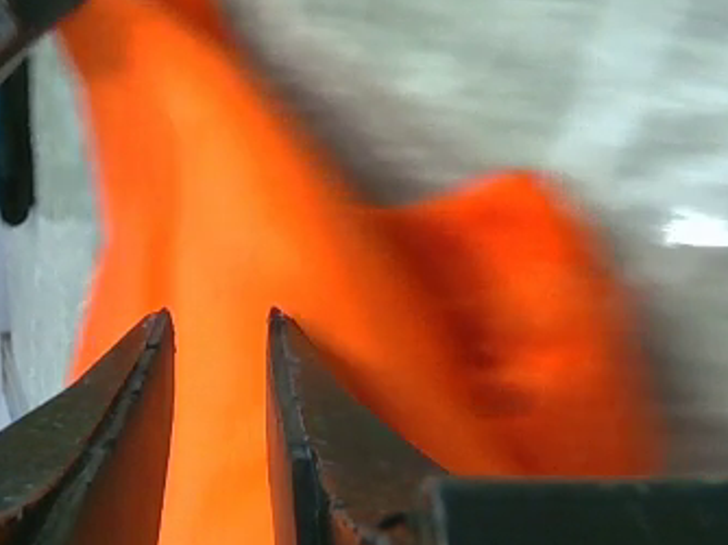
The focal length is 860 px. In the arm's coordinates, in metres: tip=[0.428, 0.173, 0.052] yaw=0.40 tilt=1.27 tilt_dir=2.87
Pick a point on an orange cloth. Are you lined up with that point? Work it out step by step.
Orange cloth: at (471, 308)
Spot straight below the gripper: (425, 304)
Offset right in the image ≈ 0.020 m
Offset up in the image ≈ 0.007 m
Image right, in the arm's axes = (cos(yaw), sin(yaw)) = (cos(0.40), sin(0.40)) = (0.921, 0.389)
Image up, in the arm's axes = (-sin(yaw), cos(yaw)) = (-0.389, 0.921)
Move = offset right · image right + offset up · image up = 0.020 · (0.921, 0.389) + 0.007 · (-0.389, 0.921) = (0.016, 0.014) m
New position = tip + move = (0.428, 0.173) + (0.016, 0.014) = (0.444, 0.187) m
Length of the move = √(0.016² + 0.014²) = 0.021 m
Lined up (within 0.02 m)? 0.021 ≥ 0.02, so no
